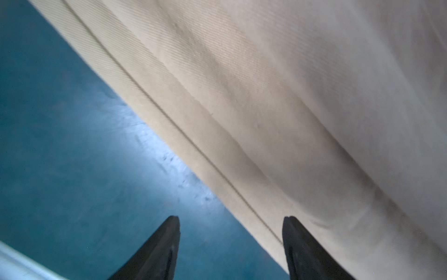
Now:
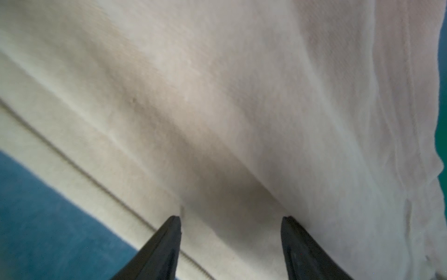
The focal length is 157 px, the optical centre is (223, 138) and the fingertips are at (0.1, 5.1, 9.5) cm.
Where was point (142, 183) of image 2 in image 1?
[184, 104]
